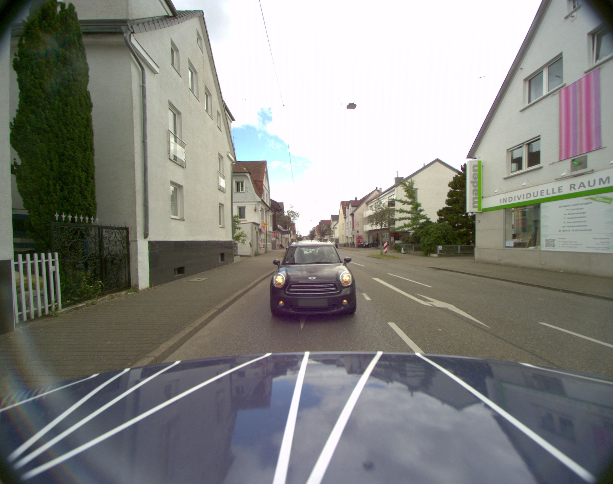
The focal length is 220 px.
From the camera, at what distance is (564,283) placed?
25.1 ft

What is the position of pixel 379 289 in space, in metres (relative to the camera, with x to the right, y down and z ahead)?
(2.40, 1.52, 7.23)

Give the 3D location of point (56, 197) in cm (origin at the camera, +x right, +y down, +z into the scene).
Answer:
(-548, -101, 470)

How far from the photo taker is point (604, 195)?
7723 millimetres

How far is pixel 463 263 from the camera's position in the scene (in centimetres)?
1366

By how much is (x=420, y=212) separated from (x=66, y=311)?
28470 mm

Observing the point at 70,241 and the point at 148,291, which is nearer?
the point at 70,241

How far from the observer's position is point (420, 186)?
30579 mm

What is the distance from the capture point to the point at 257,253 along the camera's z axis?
22.4 metres

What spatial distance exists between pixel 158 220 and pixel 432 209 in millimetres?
32910

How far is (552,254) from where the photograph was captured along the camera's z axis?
935 cm

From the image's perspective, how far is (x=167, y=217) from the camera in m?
7.72

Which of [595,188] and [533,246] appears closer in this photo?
[595,188]

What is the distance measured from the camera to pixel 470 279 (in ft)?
30.5

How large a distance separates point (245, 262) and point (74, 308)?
37.6ft

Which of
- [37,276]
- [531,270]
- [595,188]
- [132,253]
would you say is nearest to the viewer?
[37,276]

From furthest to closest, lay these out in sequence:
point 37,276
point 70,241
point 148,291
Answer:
point 148,291, point 70,241, point 37,276

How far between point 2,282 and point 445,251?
2144 centimetres

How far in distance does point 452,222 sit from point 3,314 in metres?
22.5

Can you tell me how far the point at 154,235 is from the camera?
7.05m

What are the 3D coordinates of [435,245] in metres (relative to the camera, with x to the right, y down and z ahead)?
(10.71, 0.12, 17.99)

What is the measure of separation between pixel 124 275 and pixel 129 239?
106 cm
